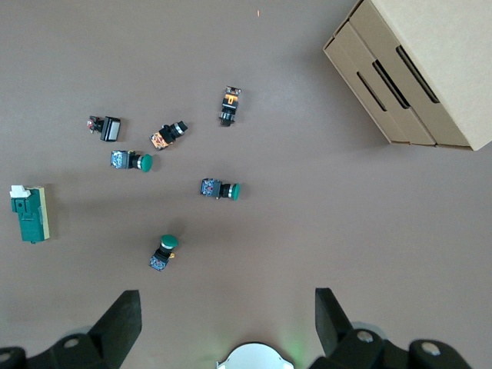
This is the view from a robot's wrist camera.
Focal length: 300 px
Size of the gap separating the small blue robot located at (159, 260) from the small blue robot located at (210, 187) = 0.12 m
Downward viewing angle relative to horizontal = 80°
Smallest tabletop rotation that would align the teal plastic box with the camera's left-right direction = 89°
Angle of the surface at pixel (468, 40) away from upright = 87°
